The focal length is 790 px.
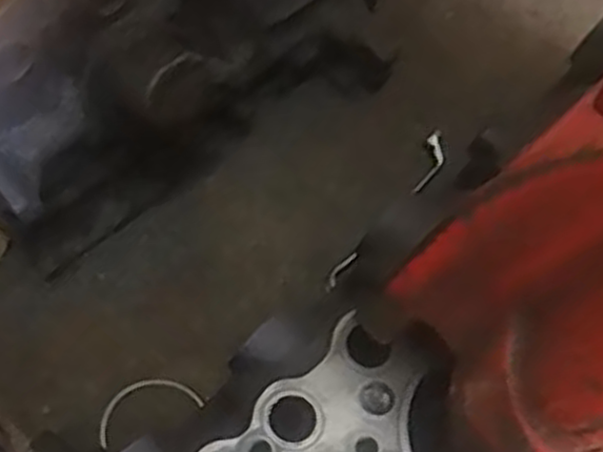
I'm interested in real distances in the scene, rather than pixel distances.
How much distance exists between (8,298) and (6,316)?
18 millimetres

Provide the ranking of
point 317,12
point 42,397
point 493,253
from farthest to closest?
point 317,12 → point 42,397 → point 493,253

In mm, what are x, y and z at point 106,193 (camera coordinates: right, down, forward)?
(-183, -30, 729)

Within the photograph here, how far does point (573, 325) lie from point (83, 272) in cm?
56.1

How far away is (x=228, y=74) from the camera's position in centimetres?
75.2

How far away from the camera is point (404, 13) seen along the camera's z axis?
902 mm

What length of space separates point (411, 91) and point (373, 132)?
7.3cm

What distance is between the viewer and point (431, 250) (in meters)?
0.325

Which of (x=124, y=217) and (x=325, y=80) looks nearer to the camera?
(x=124, y=217)

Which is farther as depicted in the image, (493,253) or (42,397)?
(42,397)

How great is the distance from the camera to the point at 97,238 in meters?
0.746

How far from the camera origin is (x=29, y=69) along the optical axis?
1.939 feet

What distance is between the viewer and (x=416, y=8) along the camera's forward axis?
91.0 centimetres

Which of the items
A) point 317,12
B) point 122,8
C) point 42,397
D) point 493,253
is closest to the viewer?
point 493,253

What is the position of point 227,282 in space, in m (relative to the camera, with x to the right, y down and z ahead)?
(-0.072, 0.055, 0.757)

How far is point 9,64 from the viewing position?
568 millimetres

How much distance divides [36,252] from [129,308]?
10.5 centimetres

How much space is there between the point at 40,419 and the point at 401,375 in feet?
1.310

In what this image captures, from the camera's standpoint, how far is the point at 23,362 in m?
0.701

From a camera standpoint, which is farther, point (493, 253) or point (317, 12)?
point (317, 12)

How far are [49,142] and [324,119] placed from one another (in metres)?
0.296

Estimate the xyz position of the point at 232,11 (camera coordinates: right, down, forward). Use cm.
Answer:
(-6.5, -19.1, 72.7)

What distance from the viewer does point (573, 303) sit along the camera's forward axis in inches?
10.04
